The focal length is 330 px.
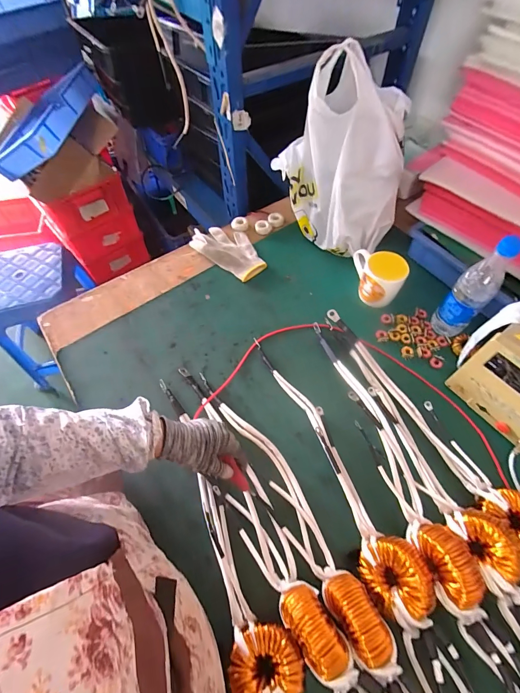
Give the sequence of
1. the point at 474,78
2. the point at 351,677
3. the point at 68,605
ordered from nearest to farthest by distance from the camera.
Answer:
the point at 68,605 < the point at 351,677 < the point at 474,78

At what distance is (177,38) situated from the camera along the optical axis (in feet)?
2.918

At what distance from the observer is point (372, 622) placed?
383 mm

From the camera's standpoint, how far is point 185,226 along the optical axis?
146.0 cm

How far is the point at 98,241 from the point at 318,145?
1.091 metres

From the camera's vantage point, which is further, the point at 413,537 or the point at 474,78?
the point at 474,78

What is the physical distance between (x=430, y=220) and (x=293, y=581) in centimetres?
75.8

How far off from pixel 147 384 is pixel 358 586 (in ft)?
1.557

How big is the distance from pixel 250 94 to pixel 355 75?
23.5 cm

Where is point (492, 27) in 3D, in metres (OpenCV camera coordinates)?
(0.419, -0.575, 0.601)

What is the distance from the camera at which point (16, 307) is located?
1.087m

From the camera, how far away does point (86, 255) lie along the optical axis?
143.5cm

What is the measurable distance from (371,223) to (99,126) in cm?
104.1

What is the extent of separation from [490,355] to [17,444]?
2.086ft

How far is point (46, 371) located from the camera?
4.286 ft

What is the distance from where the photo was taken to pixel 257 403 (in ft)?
2.064

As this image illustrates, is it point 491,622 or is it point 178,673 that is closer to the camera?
point 178,673

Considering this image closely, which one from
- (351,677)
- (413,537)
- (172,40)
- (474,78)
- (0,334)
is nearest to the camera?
(351,677)

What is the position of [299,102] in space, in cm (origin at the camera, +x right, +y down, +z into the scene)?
(13.4, -82.1, 112.0)

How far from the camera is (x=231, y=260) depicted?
0.807 m

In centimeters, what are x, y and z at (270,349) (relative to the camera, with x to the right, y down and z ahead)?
(2.1, 0.7, 70.5)

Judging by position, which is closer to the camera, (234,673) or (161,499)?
(234,673)

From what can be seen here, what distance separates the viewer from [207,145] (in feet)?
3.524
